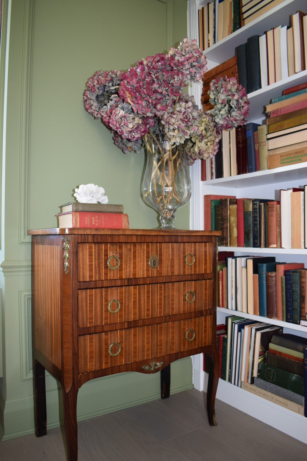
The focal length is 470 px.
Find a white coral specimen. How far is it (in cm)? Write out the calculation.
Location: (90, 194)
Opposite edges: (74, 191), (107, 197)
Span in pixels = √((107 − 74)² + (197 − 191)²) = 34 px
Physical span ≈ 12.0 cm
Depth = focal length × physical span / span in pixels = 470 × 12.0 / 34 = 165.9 cm
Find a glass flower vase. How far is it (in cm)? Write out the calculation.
Location: (165, 177)
Opposite edges: (161, 133), (170, 228)
Span in pixels = √((170 − 161)² + (228 − 133)²) = 95 px
Physical span ≈ 37.9 cm
Depth = focal length × physical span / span in pixels = 470 × 37.9 / 95 = 187.5 cm
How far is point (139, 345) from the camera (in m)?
1.664
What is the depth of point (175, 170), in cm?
188.6
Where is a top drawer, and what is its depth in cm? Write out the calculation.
Location: (142, 260)
Opposite edges: (78, 263), (211, 258)
Span in pixels = √((211 − 78)² + (263 − 258)²) = 133 px
Physical span ≈ 46.9 cm
Depth = focal length × physical span / span in pixels = 470 × 46.9 / 133 = 165.7 cm
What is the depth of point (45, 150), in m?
1.929
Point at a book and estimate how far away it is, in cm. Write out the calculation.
Location: (93, 220)
Opposite edges: (58, 219), (128, 221)
Span in pixels = √((128 − 58)² + (221 − 219)²) = 70 px
Physical span ≈ 24.3 cm
Depth = focal length × physical span / span in pixels = 470 × 24.3 / 70 = 163.2 cm
